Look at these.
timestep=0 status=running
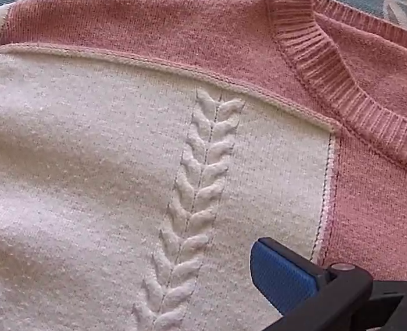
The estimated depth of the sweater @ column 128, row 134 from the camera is 7.3 in.
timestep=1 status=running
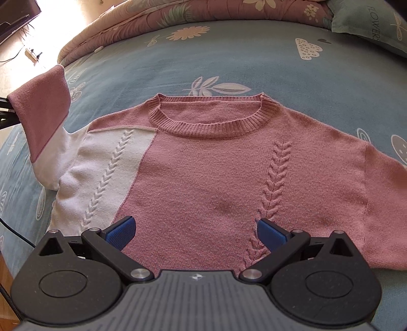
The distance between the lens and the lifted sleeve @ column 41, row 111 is 7.9 in.
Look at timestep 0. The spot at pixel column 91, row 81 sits 7.7 in from the camera.
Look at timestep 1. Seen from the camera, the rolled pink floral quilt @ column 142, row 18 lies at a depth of 23.9 in.
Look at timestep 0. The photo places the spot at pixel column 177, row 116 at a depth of 7.5 in.
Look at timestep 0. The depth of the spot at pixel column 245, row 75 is 8.1 in.
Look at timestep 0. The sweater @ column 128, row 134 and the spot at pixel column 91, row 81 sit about 1.3 in from each other.
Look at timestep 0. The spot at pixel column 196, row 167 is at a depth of 7.2 in.
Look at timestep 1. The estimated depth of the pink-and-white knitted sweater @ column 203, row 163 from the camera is 9.2 in.
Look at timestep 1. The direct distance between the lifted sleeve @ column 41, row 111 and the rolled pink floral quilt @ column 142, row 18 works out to 28.9 in.
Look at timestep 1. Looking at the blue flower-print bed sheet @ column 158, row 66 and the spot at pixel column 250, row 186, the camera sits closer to the spot at pixel column 250, row 186.
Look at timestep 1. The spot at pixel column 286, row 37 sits 14.4 in from the camera.
